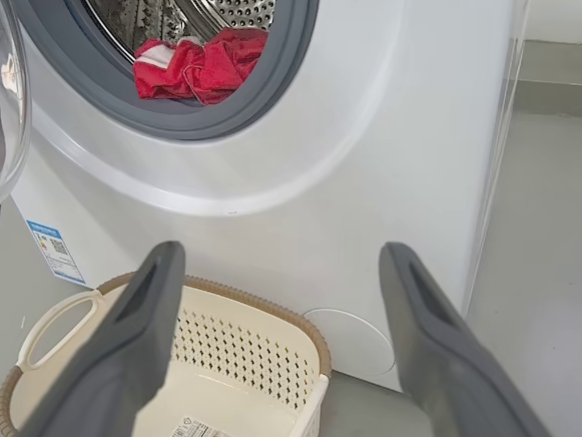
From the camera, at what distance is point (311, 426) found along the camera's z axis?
0.41m

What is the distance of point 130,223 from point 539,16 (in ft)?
3.15

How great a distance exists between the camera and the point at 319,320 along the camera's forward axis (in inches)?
20.97

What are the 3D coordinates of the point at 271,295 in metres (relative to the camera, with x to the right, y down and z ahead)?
(-0.020, 0.083, 0.542)

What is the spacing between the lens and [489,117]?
1.056 feet

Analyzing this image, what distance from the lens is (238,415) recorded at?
562 millimetres

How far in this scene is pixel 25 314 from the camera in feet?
2.38

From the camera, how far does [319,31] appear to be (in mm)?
353

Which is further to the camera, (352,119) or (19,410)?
(19,410)

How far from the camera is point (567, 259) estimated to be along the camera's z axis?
71.0 cm

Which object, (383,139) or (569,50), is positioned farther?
(569,50)

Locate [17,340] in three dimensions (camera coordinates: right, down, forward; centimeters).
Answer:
(-38.4, 17.2, 68.6)

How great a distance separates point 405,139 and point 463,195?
0.06 m

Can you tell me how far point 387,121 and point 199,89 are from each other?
0.22 meters

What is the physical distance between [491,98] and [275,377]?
1.239 feet

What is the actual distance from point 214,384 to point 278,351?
4.59 inches

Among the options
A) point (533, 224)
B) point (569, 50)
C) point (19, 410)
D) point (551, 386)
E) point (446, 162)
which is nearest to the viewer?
point (446, 162)

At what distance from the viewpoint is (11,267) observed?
0.81 metres

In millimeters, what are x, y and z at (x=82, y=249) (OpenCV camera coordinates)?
(-285, 42, 666)

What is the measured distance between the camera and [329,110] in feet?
1.28

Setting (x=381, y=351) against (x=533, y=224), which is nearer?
(x=381, y=351)

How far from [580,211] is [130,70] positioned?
694mm

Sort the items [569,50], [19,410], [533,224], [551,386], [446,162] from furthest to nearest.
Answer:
[569,50] > [533,224] > [551,386] > [19,410] > [446,162]
